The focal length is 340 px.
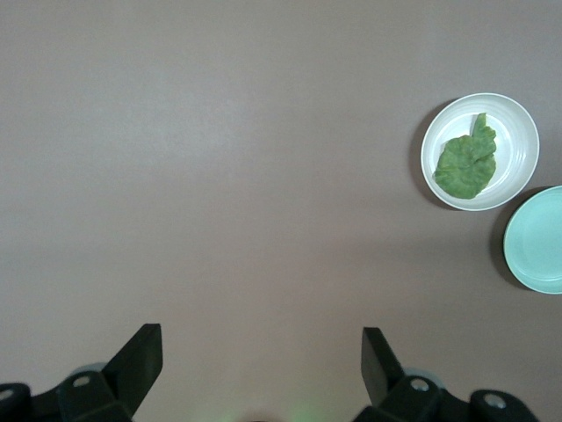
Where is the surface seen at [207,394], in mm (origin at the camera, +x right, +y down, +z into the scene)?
(-157, 370, 697)

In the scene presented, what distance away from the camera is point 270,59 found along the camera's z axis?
22.97 inches

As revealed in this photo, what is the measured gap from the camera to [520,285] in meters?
0.637

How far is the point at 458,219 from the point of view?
2.033ft

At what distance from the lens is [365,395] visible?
68.5 centimetres

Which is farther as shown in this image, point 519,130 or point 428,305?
point 428,305

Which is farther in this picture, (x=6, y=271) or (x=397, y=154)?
(x=6, y=271)

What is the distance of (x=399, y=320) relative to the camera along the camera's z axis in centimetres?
65.6

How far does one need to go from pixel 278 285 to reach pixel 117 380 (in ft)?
1.788

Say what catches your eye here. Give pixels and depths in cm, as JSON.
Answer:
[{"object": "mint-green plate", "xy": [536, 242], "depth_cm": 61.3}, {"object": "lettuce", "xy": [465, 162], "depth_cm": 58.4}]

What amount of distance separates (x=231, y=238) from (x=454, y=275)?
1.396ft

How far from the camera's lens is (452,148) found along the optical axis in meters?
0.587

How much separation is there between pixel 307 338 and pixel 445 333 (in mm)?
268

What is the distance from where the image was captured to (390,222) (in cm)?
62.5

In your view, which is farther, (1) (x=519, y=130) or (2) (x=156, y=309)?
(2) (x=156, y=309)

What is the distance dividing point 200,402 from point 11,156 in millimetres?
602

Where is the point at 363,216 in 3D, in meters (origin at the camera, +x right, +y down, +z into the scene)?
(0.145, 0.004, 0.625)

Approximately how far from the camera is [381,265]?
63.9 centimetres
